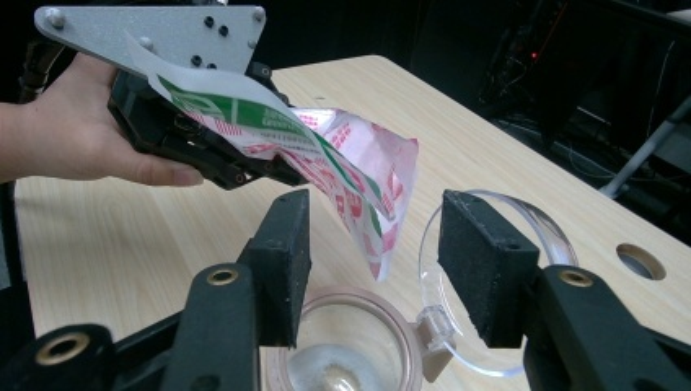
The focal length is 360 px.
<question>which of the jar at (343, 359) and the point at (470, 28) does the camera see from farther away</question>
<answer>Looks like the point at (470, 28).</answer>
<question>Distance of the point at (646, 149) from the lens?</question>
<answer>Depth: 134.3 cm.</answer>
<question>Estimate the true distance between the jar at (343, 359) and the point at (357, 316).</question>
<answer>Straight line: 5.9 cm.</answer>
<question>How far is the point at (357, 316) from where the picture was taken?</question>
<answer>22.1 cm or so.</answer>
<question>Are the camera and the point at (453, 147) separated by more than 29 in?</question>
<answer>No</answer>
